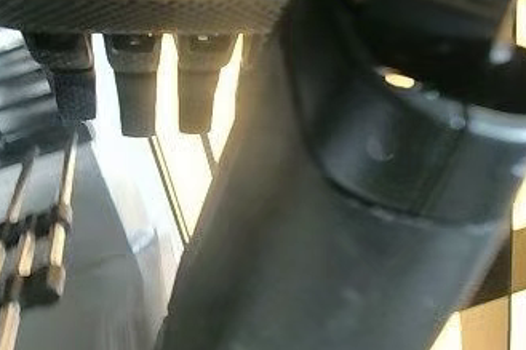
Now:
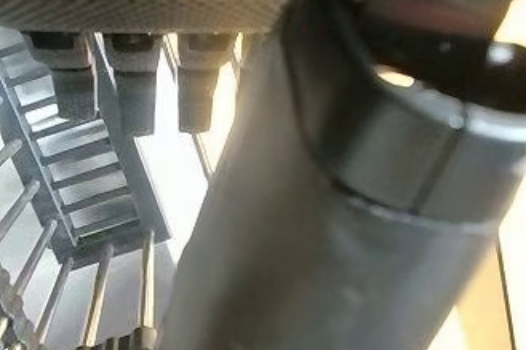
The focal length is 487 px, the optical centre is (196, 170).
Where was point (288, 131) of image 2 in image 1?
on the gripper
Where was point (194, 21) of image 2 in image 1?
on the gripper
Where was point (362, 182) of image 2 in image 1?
on the gripper
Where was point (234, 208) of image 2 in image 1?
on the gripper
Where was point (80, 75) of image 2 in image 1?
on the gripper
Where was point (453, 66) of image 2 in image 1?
on the gripper
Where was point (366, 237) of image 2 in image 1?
on the gripper
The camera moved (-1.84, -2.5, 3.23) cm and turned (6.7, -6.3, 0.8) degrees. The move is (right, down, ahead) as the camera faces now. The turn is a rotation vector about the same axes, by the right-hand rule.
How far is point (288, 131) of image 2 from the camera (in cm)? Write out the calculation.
Same point in image 1: it moves with the camera, so can't triangulate
Depth ≈ 5.2 cm
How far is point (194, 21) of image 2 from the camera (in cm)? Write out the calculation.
Same point in image 1: it moves with the camera, so can't triangulate
Depth ≈ 8.5 cm
